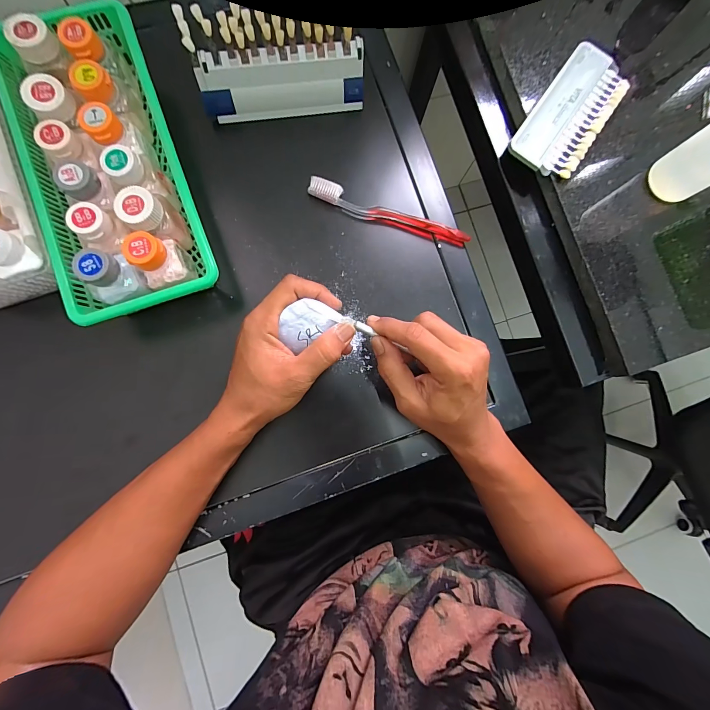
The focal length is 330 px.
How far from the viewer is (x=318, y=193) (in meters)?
0.37

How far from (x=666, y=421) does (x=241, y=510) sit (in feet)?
4.30

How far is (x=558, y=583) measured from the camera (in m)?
0.34

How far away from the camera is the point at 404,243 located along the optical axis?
1.260 feet

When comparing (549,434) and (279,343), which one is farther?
(549,434)

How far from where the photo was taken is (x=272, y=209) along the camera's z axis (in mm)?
378

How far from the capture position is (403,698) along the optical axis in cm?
24.4

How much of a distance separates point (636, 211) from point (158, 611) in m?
1.39

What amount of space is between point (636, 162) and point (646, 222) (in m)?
0.06

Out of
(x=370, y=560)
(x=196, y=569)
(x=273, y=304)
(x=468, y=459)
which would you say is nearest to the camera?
(x=273, y=304)

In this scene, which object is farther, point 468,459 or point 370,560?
point 370,560

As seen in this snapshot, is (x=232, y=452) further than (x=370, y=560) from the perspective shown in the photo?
No

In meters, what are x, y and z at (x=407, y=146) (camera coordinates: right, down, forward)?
(0.063, -0.250, 0.395)

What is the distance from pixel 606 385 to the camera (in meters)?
1.27

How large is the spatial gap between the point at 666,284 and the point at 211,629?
134.8 cm

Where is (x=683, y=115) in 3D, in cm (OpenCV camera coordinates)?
(35.2, -25.7, 35.3)

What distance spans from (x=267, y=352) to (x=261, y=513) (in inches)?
6.98

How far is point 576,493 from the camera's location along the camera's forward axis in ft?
1.57

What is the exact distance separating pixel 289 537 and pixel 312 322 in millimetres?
325

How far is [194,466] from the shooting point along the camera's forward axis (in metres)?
0.28

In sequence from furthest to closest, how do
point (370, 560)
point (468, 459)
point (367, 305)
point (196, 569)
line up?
point (196, 569) > point (370, 560) > point (367, 305) > point (468, 459)

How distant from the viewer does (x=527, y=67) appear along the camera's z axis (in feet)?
1.12

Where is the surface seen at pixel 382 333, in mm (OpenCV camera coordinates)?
(24, -18, 287)
